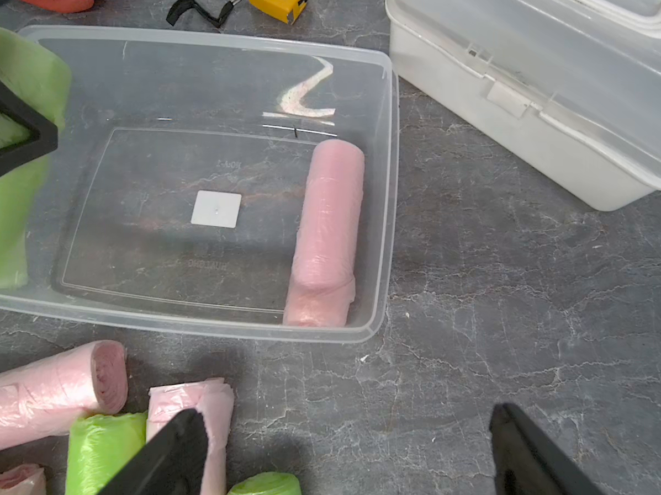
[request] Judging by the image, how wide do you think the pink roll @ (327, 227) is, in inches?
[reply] 1.8 in
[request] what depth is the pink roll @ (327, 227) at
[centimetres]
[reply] 28.4 cm
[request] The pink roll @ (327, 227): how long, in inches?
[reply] 5.6 in
